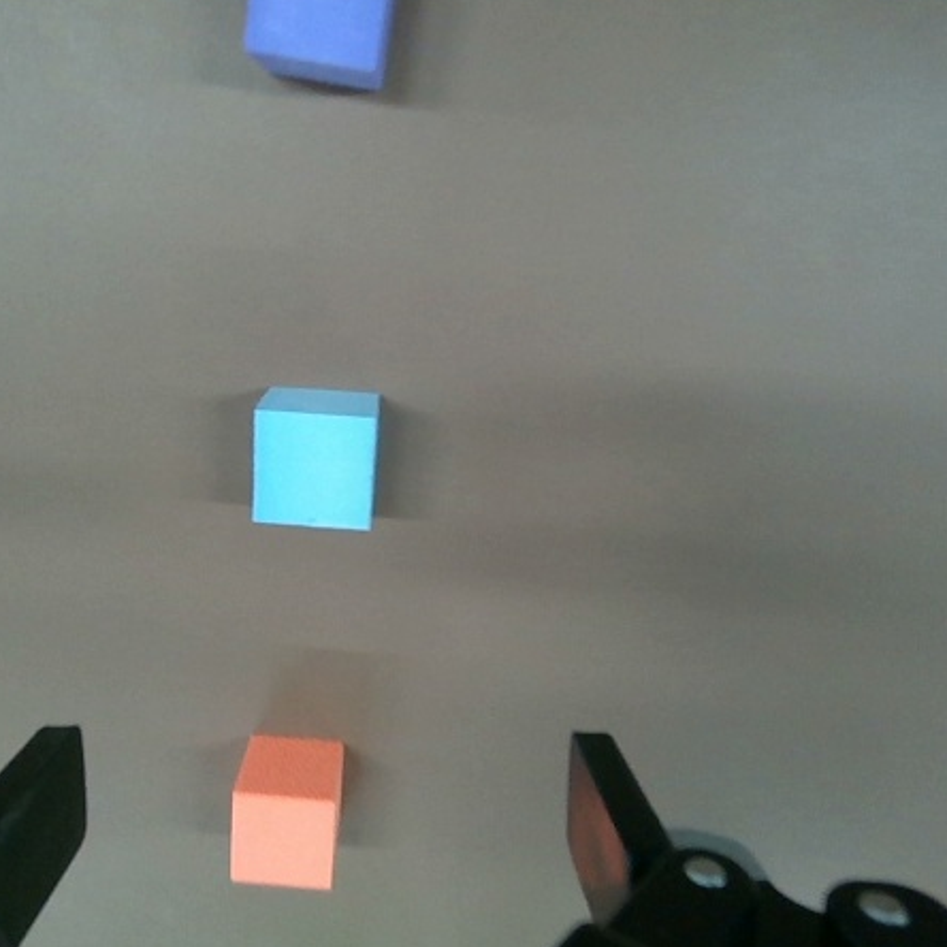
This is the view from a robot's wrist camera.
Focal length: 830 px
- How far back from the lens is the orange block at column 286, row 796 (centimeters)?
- The depth of the orange block at column 286, row 796 is 48.1 centimeters.
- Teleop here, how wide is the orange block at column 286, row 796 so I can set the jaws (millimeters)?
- Width-wise, the orange block at column 286, row 796 comes in at 62 millimeters.
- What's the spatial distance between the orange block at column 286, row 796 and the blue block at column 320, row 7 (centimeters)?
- The direct distance between the orange block at column 286, row 796 and the blue block at column 320, row 7 works out to 41.6 centimeters.
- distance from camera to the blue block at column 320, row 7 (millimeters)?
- In camera coordinates, the blue block at column 320, row 7 has a depth of 361 millimeters.
